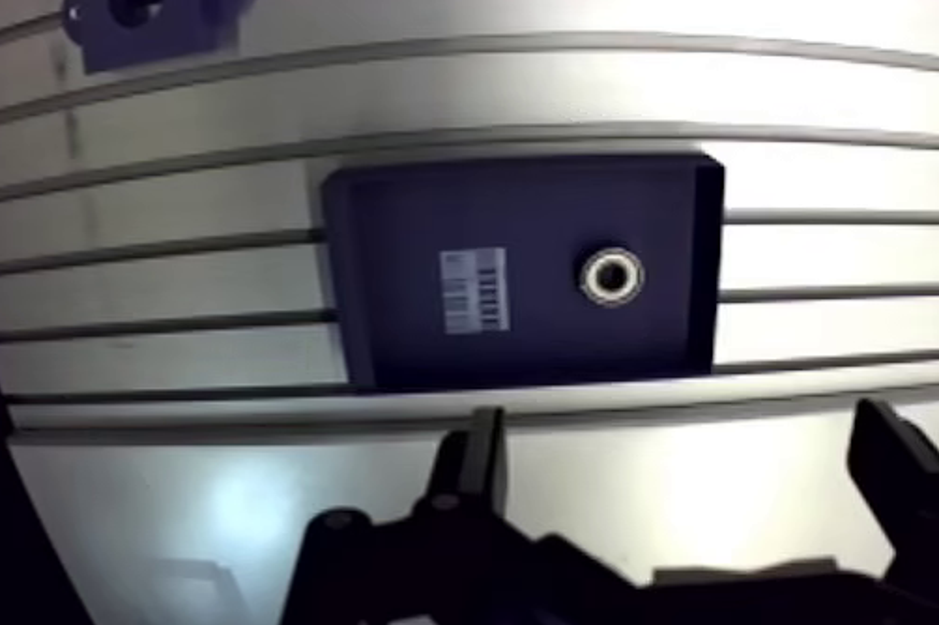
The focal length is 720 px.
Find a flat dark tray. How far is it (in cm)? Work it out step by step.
Position in the image: (404, 335)
Opposite edges: (333, 281), (720, 262)
Size in the image = √((720 − 333)² + (281 − 262)²) = 387 px
Actual size ≈ 21.0 cm
Depth = focal length × actual size / size in the image = 720 × 21.0 / 387 = 39.1 cm
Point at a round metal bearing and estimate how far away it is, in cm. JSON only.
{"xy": [610, 276], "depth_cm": 40.4}
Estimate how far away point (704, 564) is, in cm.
51.0
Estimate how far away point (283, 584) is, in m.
0.486
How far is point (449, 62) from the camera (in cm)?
35.5
